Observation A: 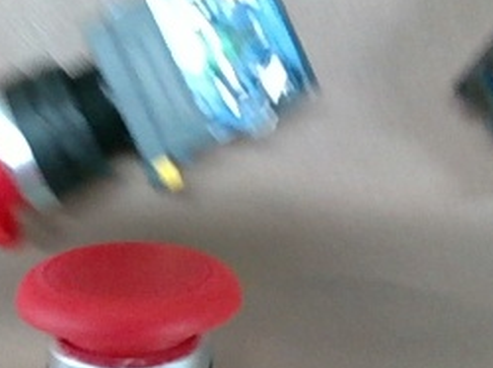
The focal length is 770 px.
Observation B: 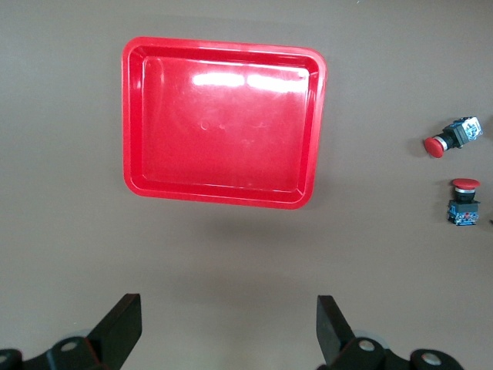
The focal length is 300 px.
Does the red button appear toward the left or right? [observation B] Right.
